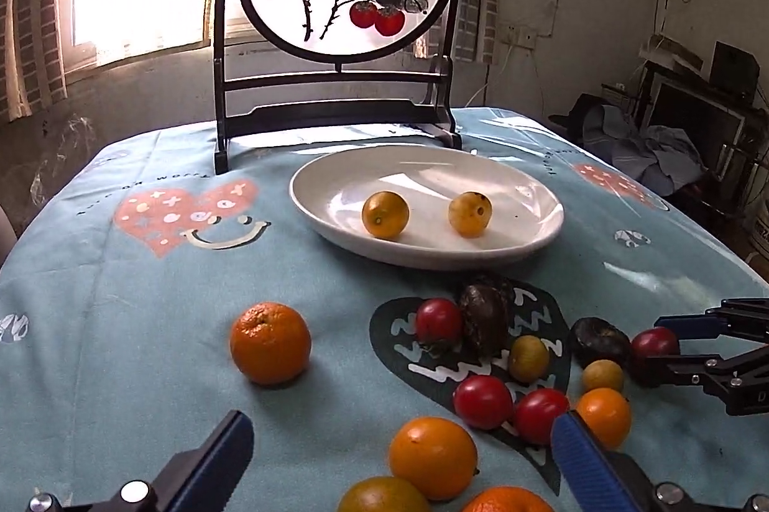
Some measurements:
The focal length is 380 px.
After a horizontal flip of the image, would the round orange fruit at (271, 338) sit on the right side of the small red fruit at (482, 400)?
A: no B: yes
B

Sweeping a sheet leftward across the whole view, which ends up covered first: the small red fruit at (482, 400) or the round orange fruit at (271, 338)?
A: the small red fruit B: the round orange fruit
A

